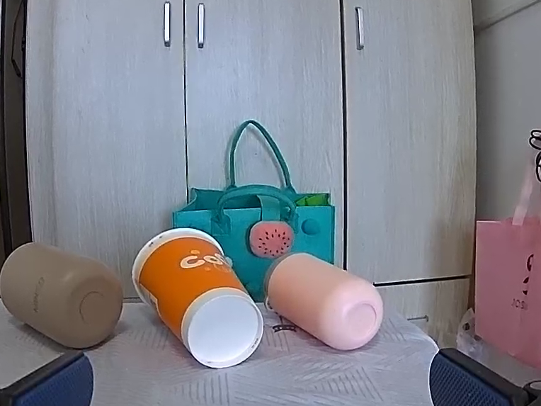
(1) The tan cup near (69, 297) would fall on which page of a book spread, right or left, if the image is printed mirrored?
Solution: right
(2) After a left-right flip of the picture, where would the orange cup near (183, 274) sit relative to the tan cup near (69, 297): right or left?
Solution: left
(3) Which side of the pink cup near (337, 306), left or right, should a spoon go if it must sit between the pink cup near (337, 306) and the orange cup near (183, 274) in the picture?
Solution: left
